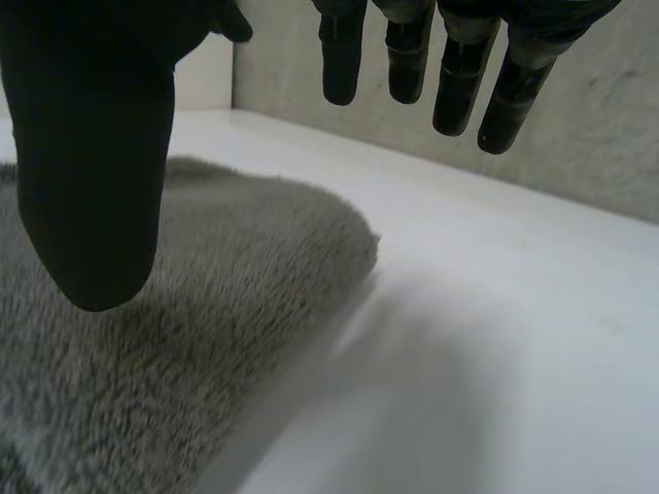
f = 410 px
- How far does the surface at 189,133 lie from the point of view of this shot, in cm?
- 63.5 centimetres
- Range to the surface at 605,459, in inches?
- 6.8 inches
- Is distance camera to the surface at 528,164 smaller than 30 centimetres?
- No
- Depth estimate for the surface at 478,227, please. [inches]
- 15.9 inches
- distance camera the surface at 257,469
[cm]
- 14.5 centimetres
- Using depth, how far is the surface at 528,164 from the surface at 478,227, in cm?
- 25.6 centimetres
